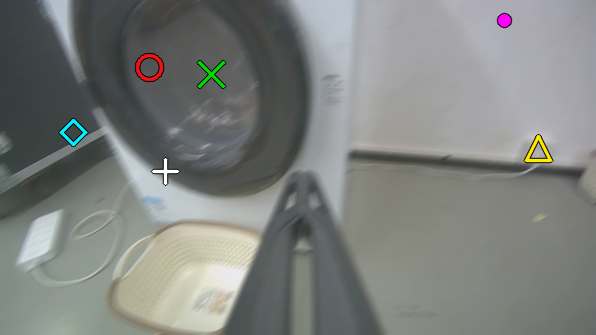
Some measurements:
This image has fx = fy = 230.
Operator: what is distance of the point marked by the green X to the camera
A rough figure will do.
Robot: As far as I can tell, the point marked by the green X is 0.46 m from the camera.
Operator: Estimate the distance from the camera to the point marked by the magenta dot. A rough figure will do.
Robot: As far as I can tell, the point marked by the magenta dot is 0.65 m from the camera.
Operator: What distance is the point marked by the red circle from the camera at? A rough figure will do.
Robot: The distance from the camera to the point marked by the red circle is 0.47 m.
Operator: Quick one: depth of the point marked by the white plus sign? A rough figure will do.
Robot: The scene depth at the point marked by the white plus sign is 0.53 m.
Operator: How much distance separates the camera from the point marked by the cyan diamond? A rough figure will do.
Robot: In camera coordinates, the point marked by the cyan diamond has a depth of 0.99 m.
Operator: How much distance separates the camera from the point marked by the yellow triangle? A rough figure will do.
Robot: Measured from the camera, the point marked by the yellow triangle is 0.78 m away.
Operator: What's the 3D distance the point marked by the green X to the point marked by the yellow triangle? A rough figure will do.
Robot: The 3D distance between the point marked by the green X and the point marked by the yellow triangle comes to 1.08 m.
